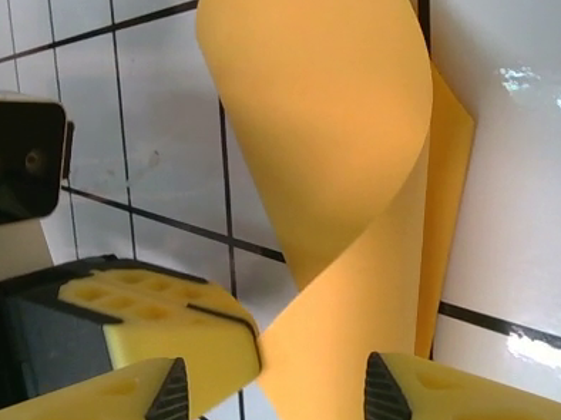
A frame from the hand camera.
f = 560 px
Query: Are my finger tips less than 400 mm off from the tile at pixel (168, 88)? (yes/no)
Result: yes
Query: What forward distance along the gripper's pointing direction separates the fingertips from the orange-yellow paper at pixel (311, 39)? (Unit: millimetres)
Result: approx. 115 mm
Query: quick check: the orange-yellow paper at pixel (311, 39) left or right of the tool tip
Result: right
